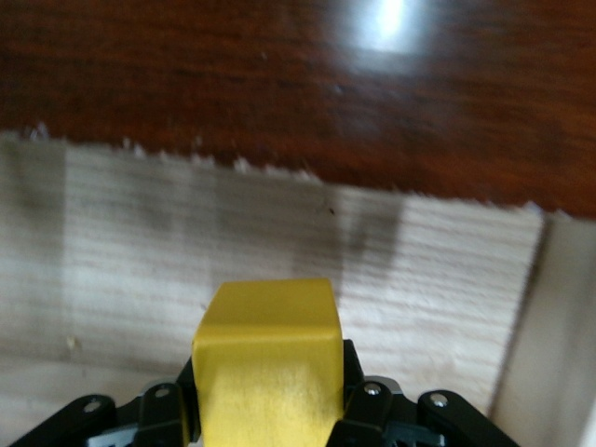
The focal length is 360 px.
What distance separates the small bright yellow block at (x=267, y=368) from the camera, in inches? The depth is 4.5 inches.
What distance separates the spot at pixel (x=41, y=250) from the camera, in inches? The depth is 7.2 inches.
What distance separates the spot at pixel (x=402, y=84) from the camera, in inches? The depth is 4.2 inches.
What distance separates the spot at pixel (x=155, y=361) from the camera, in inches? The depth is 7.5 inches.
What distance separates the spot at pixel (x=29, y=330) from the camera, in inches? The depth is 7.4 inches.
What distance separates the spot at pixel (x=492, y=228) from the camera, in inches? The depth is 6.9 inches.
